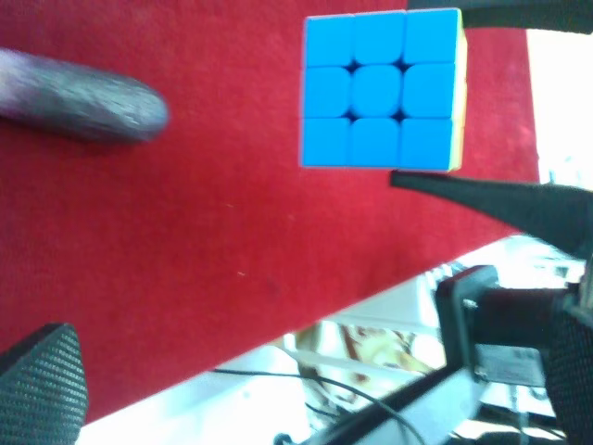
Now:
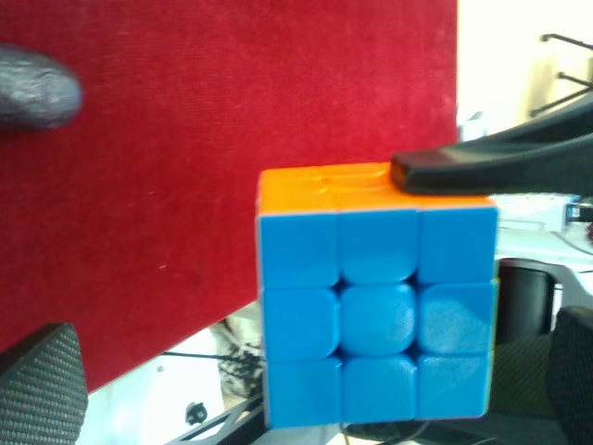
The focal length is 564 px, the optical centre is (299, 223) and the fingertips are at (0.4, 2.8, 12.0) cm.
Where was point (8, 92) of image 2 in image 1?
[106, 104]
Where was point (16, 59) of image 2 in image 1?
[111, 79]
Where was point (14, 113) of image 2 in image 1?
[110, 123]
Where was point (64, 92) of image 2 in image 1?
[152, 107]
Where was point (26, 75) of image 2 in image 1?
[120, 92]
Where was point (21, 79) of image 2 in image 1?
[116, 94]
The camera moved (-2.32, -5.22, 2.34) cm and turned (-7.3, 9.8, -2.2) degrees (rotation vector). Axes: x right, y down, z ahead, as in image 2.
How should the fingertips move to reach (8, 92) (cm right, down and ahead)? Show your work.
Match in image 1: (106, 104)
Lens distortion: small
Corrected for the turn = (106, 104) rotated by (7.3, -9.8, 2.2) degrees = (-13, 3)
Shift in y = 3 - 92 = -89 px
Pixels from centre = 3 - 223 = -220 px
Depth = (focal length * move down - pixels from centre * move ahead) / shift = (564 * (-5.22) - (-220) * 2.34) / (-89) = (-2944.08 - (-514.8)) / (-89) = -2429.28 / (-89) = 27.3 cm
Right of the camera ~ -13.9 cm
Down from the camera ~ -6.3 cm
Offset = (right, down, depth) - fingertips = (-13.9, -6.3, 27.3) - (0.4, 2.8, 12.0) = (-14.3, -9.1, 15.3) cm
Is that point where the fingertips would close? no
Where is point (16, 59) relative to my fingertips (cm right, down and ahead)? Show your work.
Match in image 1: (111, 79)
Lens distortion: small
Corrected for the turn = (111, 79) rotated by (7.3, -9.8, 2.2) degrees = (-8, -26)
Shift in y = -26 - 59 = -85 px
Pixels from centre = -26 - 223 = -249 px
Depth = (focal length * move down - pixels from centre * move ahead) / shift = (564 * (-5.22) - (-249) * 2.34) / (-85) = (-2944.08 - (-582.66)) / (-85) = -2361.42 / (-85) = 27.8 cm
Right of the camera ~ -13.8 cm
Down from the camera ~ -8.0 cm
Offset = (right, down, depth) - fingertips = (-13.8, -8.0, 27.8) - (0.4, 2.8, 12.0) = (-14.2, -10.8, 15.8) cm
Is that point where the fingertips would close? no
